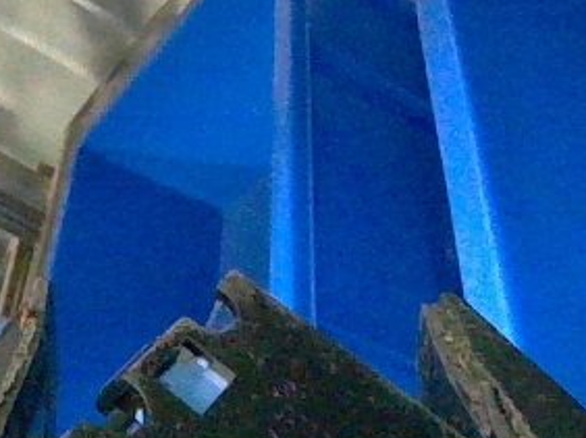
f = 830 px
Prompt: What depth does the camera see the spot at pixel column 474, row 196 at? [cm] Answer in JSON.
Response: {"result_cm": 30.5}

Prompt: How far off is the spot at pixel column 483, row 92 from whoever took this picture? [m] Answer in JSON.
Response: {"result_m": 0.336}

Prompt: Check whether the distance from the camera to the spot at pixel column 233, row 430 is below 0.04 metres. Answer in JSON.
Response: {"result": false}

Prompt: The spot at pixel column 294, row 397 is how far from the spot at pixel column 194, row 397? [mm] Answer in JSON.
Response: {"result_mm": 10}

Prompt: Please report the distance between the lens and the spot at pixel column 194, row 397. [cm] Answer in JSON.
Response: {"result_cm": 7.8}

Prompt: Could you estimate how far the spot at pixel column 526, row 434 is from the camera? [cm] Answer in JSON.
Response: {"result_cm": 7.8}

